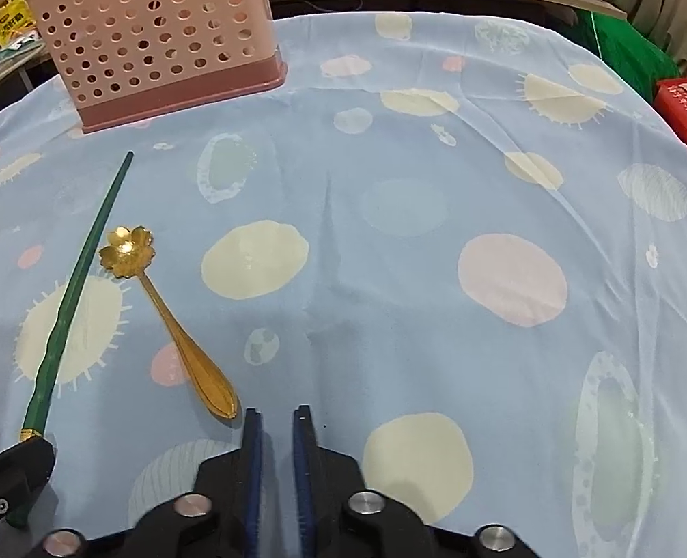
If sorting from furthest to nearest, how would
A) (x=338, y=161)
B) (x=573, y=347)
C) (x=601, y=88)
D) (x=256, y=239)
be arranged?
(x=601, y=88)
(x=338, y=161)
(x=256, y=239)
(x=573, y=347)

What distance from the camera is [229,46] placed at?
0.27 meters

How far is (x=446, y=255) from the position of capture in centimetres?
17.0

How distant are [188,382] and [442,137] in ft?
0.60

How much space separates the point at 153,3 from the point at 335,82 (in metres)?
0.15

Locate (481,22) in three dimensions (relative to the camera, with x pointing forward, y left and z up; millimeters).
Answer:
(331, -137, 240)

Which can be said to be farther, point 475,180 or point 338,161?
point 338,161

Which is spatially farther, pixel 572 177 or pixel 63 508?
pixel 572 177

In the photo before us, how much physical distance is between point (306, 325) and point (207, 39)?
24.0cm

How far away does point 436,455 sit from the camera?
118 mm

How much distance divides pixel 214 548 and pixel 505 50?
390 mm

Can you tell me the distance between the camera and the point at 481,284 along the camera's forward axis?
15.8 cm

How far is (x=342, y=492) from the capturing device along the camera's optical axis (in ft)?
0.27

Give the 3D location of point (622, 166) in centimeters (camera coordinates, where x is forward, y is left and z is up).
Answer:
(20.5, -16.7, 6.9)

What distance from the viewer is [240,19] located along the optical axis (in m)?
0.26

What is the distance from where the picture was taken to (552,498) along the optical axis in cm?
10.5

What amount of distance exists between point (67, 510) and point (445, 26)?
1.415 ft

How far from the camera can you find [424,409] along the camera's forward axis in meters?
0.13

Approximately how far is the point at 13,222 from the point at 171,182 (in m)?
0.13

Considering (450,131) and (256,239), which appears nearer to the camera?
(256,239)

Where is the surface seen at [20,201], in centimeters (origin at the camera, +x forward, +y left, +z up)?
(24.5, 23.6, 6.5)

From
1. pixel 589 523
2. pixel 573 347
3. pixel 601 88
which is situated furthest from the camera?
pixel 601 88

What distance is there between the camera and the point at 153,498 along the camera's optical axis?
11.2 centimetres
